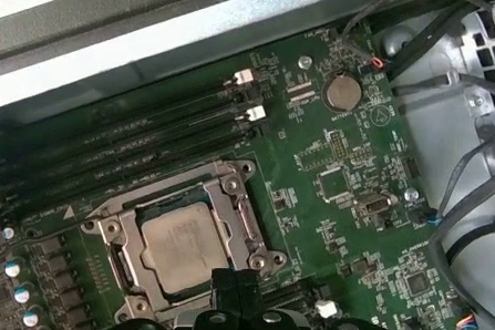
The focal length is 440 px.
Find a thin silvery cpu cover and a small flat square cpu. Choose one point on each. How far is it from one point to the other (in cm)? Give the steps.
Thin silvery cpu cover: pixel (125, 259), depth ~ 24.0 cm
Small flat square cpu: pixel (183, 250), depth ~ 24.0 cm
Gap in the image plane ~ 3.2 cm
Depth gap = 24.0 - 24.0 = 0.0 cm
Straight-line distance = sqrt(gap in the image plane**2 + depth gap**2) = sqrt(3.2**2 + 0.0**2) = 3.2 cm
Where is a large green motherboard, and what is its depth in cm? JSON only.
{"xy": [341, 181], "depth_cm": 25.6}
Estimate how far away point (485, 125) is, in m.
0.28
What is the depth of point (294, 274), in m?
0.25
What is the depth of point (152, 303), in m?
0.24
